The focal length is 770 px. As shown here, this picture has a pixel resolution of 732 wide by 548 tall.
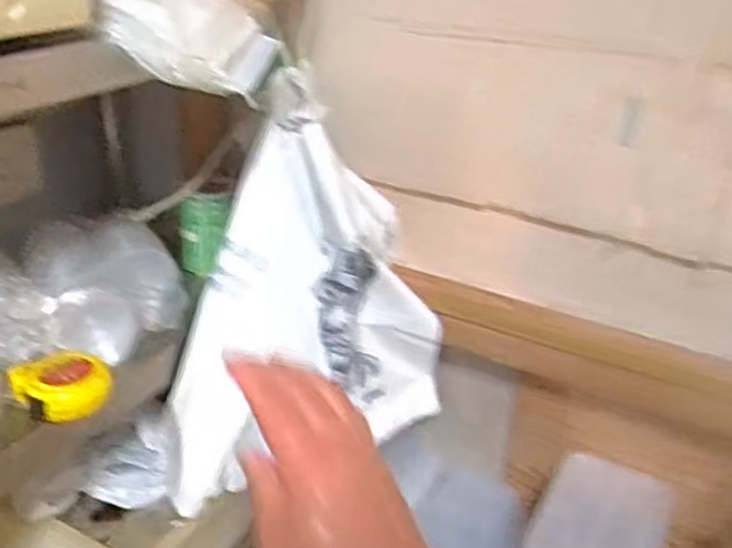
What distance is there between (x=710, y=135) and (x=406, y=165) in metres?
0.295

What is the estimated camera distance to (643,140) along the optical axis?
2.253 ft

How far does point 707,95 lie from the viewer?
0.645m

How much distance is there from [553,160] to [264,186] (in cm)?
28.1

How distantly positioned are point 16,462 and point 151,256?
0.246 meters

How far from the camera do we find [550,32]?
2.290ft

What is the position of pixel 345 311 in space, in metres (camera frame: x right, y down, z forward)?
(-0.020, 0.038, 0.769)

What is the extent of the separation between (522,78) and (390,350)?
0.310 m

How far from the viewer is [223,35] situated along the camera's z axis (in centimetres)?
60.3

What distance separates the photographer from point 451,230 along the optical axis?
36.59 inches

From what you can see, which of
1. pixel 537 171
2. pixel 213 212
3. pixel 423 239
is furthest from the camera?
pixel 423 239

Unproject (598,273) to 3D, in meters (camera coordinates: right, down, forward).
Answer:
(0.243, -0.001, 0.809)

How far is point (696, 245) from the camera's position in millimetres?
713

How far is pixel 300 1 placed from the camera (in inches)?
29.93

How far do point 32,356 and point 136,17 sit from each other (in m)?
0.299

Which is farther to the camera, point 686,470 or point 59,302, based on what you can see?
point 686,470

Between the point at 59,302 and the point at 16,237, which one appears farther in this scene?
the point at 16,237

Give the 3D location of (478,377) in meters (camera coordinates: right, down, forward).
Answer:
(0.138, 0.126, 0.948)

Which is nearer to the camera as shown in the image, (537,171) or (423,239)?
(537,171)

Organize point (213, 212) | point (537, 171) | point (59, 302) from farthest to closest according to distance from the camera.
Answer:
point (213, 212) > point (537, 171) > point (59, 302)

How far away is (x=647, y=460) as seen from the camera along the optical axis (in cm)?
82.9

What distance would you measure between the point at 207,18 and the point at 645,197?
0.412m

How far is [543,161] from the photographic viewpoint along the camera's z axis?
0.748 metres
